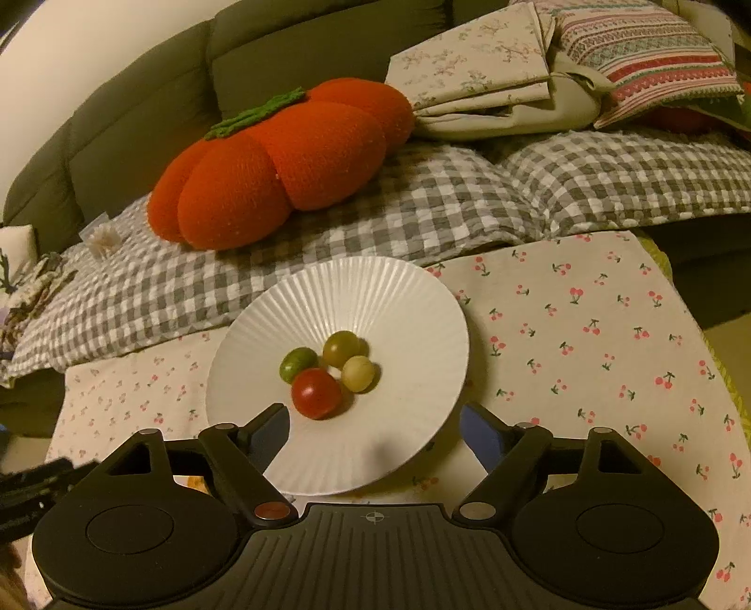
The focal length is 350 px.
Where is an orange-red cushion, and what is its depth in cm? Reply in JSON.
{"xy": [379, 100], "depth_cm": 33.5}
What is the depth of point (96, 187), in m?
0.730
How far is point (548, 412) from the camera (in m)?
0.217
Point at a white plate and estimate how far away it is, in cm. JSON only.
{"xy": [392, 303], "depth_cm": 29.0}
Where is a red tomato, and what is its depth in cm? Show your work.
Position in the image: (317, 392)
Endpoints: (296, 375), (332, 411)
Apparent span = √((332 - 296)² + (411 - 375)²) = 51 px
Actual span ≈ 3.7 cm
Depth = focal length · actual span / apparent span = 350 · 3.7 / 51 = 25.4 cm
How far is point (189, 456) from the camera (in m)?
0.077
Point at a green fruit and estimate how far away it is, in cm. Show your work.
Position in the image: (301, 359)
Endpoints: (279, 375), (314, 351)
Apparent span = √((314 - 279)² + (375 - 351)²) = 42 px
Actual span ≈ 3.4 cm
Depth = focal length · actual span / apparent span = 350 · 3.4 / 42 = 28.3 cm
